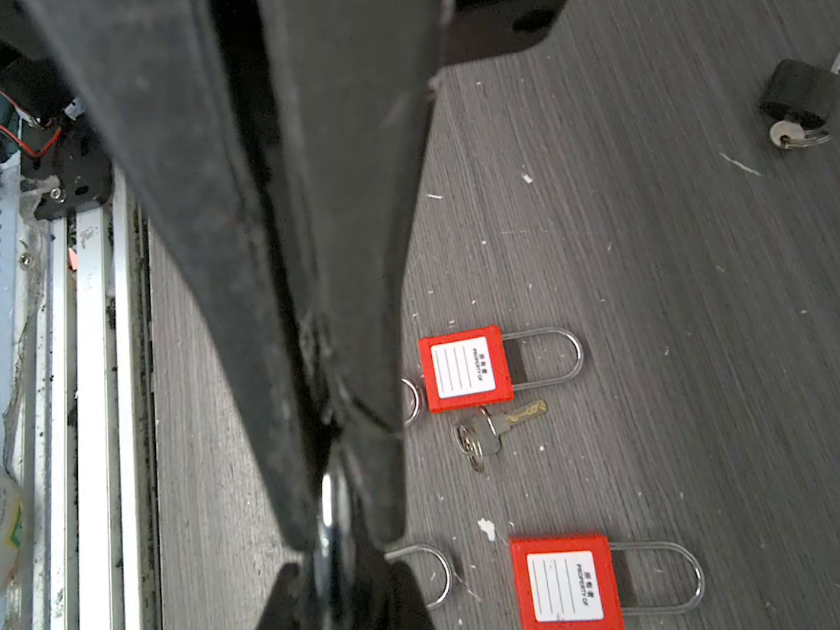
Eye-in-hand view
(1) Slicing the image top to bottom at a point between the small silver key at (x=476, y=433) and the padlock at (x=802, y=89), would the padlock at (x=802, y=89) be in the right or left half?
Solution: right
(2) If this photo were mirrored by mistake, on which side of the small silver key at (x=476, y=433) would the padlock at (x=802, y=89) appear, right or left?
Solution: left
